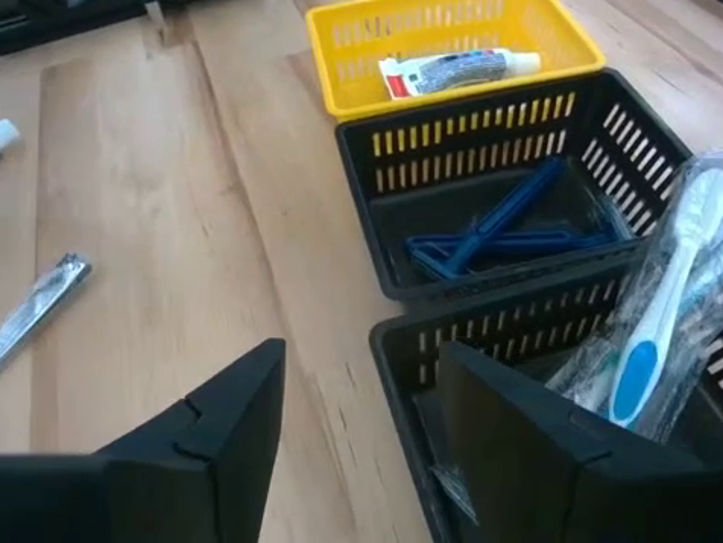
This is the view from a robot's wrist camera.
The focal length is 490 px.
What's the camera's distance to the baskets seen at (511, 195)? In centimeters, please. Round it. Around 28 cm.
In the actual world, the surface at (365, 406) is how far from the baskets seen at (511, 195)? In centimeters, please. Round it. Around 14 cm.
What's the difference between how far the surface at (558, 224) is and how far the surface at (505, 476) is from the camera? In centimeters, please. Round it. Around 21 cm.
What depth would a depth sensor at the camera report for the surface at (707, 373)? In centimeters, please. Round it. Around 23 cm.
Taking depth into account, what's the distance between the surface at (237, 342) and the surface at (558, 224)? In centimeters, please. Round it. Around 19 cm.
Let me know whether the surface at (365, 406) is farther from the camera than 18 cm. Yes or no? Yes.
